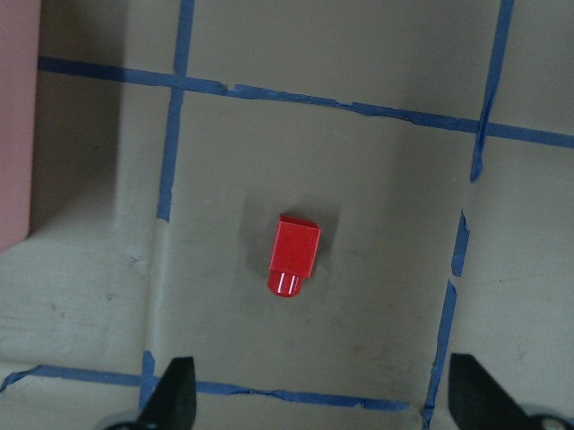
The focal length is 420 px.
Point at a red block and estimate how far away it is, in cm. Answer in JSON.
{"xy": [293, 254], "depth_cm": 29.9}
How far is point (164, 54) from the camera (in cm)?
30.7
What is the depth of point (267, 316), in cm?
33.8
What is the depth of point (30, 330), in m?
0.331
